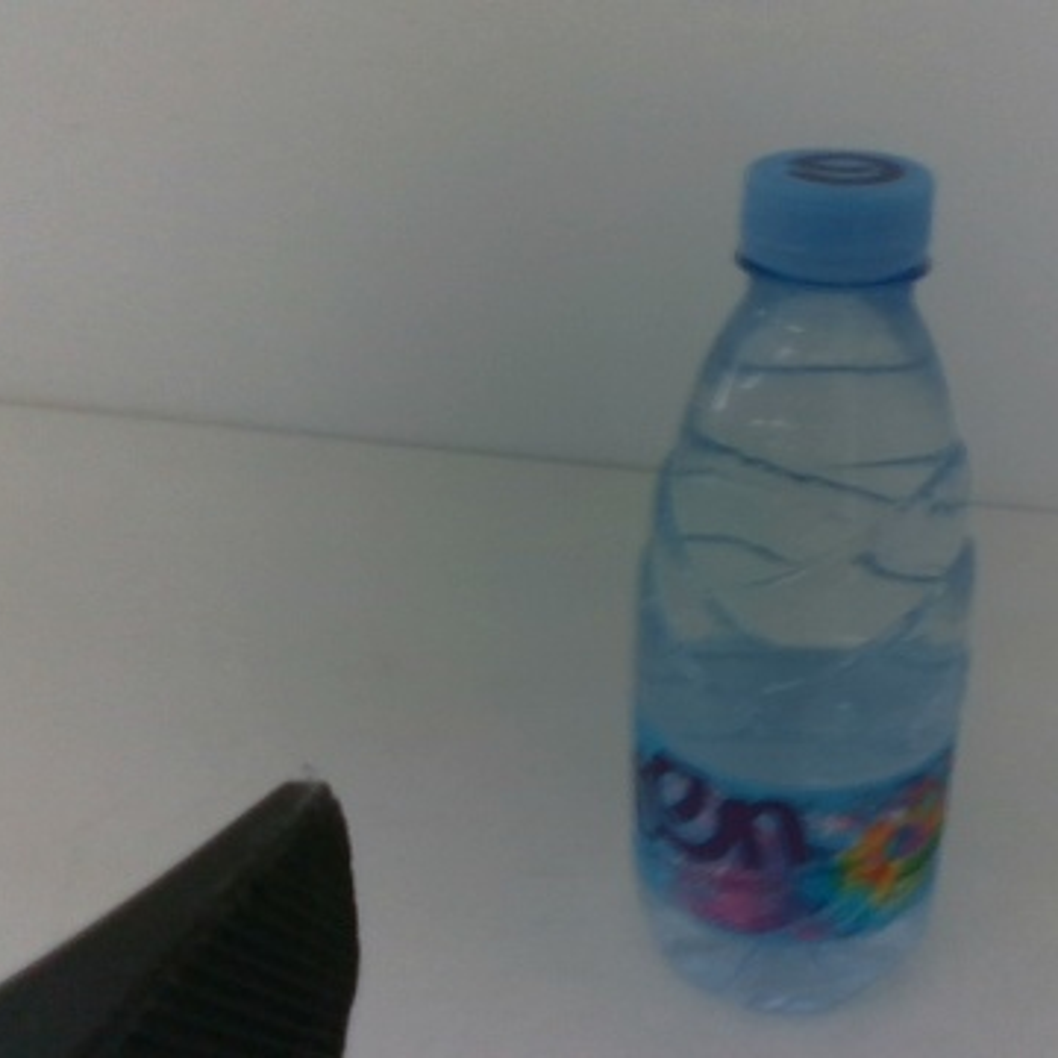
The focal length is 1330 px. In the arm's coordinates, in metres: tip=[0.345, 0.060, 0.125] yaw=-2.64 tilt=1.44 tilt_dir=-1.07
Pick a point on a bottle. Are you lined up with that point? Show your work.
Bottle: pixel (809, 589)
Where the gripper would land if lowered straight down: below the image
Gap right in the image ≈ 0.015 m
Gap up in the image ≈ 0.110 m
Image right, in the arm's axes = (cos(yaw), sin(yaw)) = (cos(-2.64), sin(-2.64)) = (-0.877, -0.481)
Image up, in the arm's axes = (-sin(yaw), cos(yaw)) = (0.481, -0.877)
Move = gap right × image right + gap up × image up = 0.015 × (-0.877, -0.481) + 0.110 × (0.481, -0.877) = (0.040, -0.104) m
Goal = tip + move = (0.345, 0.060) + (0.040, -0.104) = (0.385, -0.044) m
Distance to move = √(0.040² + (-0.104)²) = 0.111 m
Lined up (within 0.02 m)? 0.111 ≥ 0.02, so no
